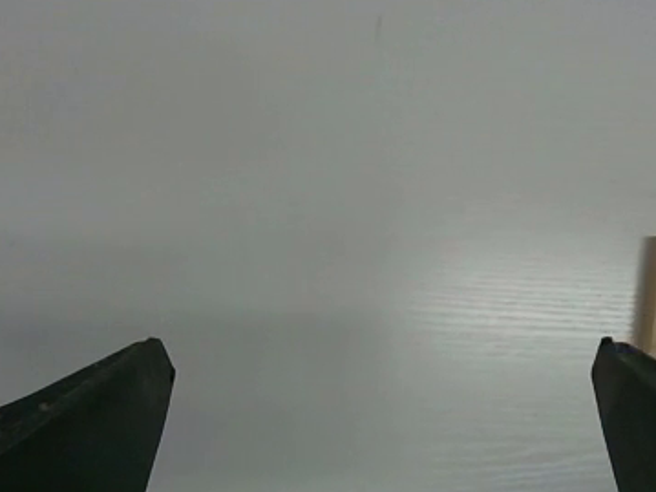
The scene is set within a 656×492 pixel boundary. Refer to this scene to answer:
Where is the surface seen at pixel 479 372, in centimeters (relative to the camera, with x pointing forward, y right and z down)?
(36.3, 7.9, 6.5)

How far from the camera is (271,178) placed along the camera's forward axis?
1.224ft

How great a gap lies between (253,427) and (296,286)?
0.074m

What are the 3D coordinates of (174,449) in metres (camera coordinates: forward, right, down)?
(0.361, -0.075, 0.101)

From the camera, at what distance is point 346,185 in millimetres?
372

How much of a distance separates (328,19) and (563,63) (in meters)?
0.128

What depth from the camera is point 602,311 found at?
366 millimetres

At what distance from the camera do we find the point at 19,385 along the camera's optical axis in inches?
14.37

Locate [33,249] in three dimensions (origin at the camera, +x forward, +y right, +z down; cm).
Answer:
(37.1, -14.4, 0.2)

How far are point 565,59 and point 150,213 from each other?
0.762 feet

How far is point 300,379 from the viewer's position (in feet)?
1.194

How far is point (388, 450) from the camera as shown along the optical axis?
0.360 m

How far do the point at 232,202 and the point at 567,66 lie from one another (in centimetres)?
19.2

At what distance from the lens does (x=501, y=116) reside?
37.5cm

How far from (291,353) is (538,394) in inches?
5.10

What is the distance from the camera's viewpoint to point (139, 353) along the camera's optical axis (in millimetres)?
140

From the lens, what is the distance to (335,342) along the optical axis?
36.5 centimetres

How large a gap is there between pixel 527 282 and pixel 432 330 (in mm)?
56
